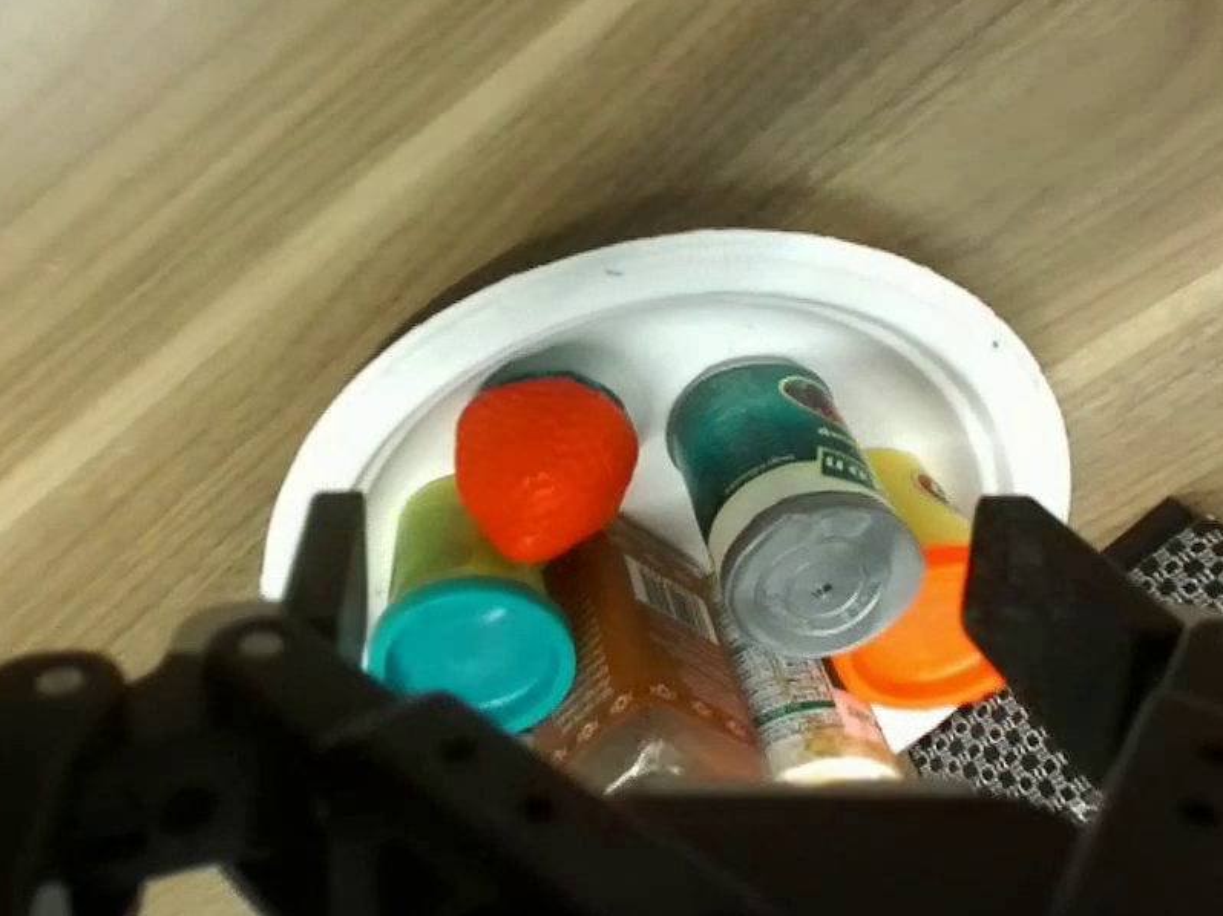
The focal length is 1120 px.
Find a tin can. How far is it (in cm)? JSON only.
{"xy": [817, 559], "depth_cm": 23.9}
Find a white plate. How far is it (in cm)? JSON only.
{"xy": [688, 299], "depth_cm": 26.8}
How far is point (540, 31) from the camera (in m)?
0.25
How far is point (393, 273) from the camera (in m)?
0.28
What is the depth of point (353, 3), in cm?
24.1
